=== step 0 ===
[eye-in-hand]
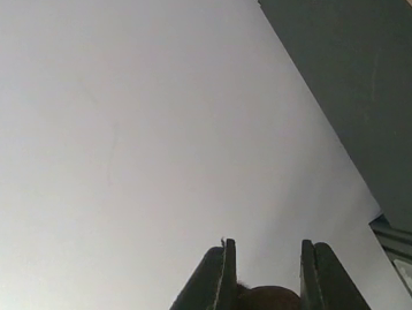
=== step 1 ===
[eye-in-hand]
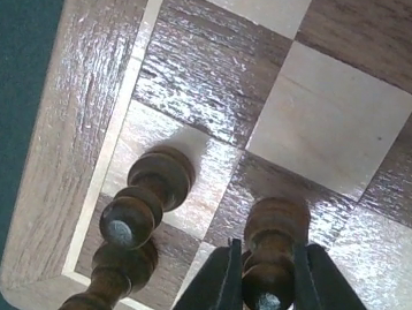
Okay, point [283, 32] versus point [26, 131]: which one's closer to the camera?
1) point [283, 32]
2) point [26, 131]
1) point [283, 32]
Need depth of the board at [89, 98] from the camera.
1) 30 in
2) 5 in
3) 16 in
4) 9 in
2) 5 in
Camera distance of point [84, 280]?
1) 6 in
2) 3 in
1) 6 in
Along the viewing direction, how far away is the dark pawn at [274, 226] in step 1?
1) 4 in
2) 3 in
1) 4 in
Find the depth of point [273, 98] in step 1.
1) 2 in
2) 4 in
2) 4 in
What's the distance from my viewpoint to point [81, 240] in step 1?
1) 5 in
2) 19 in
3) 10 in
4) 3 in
1) 5 in
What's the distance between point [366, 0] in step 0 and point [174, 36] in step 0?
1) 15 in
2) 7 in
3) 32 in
1) 15 in
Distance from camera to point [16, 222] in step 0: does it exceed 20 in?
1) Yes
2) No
1) Yes
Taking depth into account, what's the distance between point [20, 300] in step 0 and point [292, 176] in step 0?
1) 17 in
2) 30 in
1) 17 in
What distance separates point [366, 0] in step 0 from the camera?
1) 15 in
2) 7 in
1) 15 in
